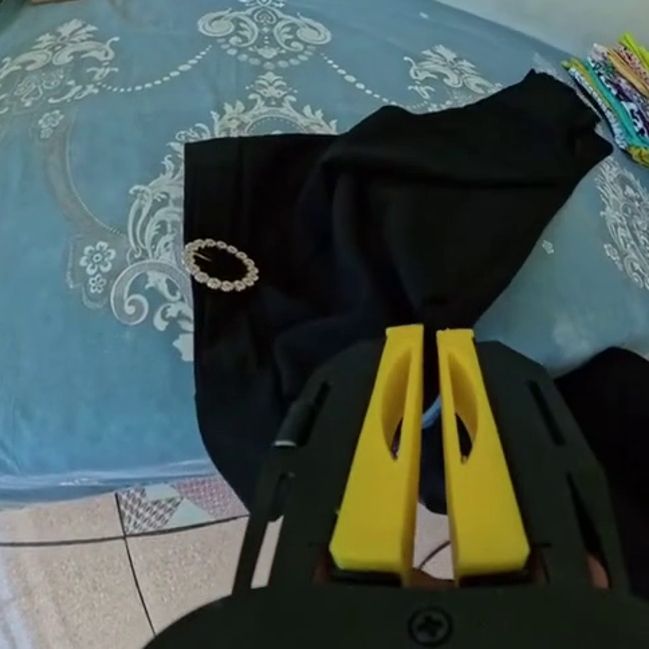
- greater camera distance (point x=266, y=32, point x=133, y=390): point x=266, y=32
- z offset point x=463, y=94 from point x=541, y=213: 12 cm
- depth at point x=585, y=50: 97 cm
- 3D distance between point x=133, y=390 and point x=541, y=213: 66 cm
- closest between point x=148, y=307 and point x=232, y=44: point x=148, y=307
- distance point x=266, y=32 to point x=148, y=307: 60 cm
